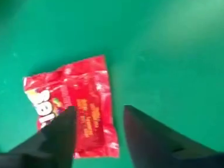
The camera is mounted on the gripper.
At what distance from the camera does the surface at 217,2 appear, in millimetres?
Roughly 127 mm.
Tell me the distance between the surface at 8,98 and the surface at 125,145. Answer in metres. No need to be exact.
About 0.11 m.
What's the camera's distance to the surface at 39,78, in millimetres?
The depth is 136 mm.
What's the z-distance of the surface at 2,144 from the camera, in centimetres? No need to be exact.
About 17 cm.
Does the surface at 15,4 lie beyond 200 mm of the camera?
No
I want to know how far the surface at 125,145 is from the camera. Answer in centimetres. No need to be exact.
Roughly 16 cm from the viewpoint.
